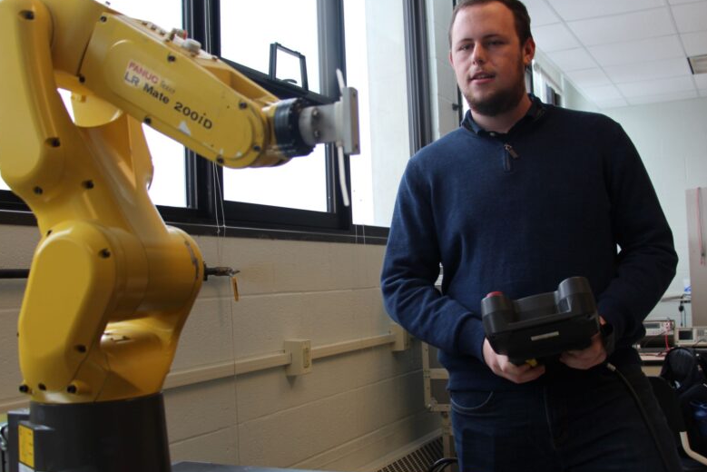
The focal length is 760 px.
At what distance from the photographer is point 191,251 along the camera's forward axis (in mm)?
989

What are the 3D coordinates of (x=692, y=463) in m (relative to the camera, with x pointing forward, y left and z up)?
(3.03, -1.39, -0.93)

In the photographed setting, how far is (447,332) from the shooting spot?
137 cm

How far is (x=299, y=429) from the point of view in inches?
100

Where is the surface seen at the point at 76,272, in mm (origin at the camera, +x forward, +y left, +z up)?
(849, 302, -40)

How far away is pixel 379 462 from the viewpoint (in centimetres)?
305

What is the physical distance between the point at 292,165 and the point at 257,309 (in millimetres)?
699

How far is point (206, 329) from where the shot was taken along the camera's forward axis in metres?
2.15

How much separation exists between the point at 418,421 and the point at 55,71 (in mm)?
2764

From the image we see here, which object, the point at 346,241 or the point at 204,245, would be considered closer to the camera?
the point at 204,245

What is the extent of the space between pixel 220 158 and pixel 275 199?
6.10ft

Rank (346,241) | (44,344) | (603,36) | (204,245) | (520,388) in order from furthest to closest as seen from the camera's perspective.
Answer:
(603,36), (346,241), (204,245), (520,388), (44,344)

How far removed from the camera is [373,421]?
120 inches

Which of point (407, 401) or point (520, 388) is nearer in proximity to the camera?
point (520, 388)

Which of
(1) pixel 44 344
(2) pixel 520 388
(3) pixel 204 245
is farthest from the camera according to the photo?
(3) pixel 204 245

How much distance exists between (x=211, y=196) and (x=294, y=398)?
0.73 meters

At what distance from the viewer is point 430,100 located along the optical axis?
3.99m

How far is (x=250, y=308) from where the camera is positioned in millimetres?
2365

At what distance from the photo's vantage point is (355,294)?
9.89 ft

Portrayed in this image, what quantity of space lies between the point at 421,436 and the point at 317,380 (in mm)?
987

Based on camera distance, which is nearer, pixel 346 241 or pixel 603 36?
pixel 346 241

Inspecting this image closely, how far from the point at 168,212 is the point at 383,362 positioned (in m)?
1.35

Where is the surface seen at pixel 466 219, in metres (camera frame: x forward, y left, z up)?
(1.48, -0.22, 0.03)
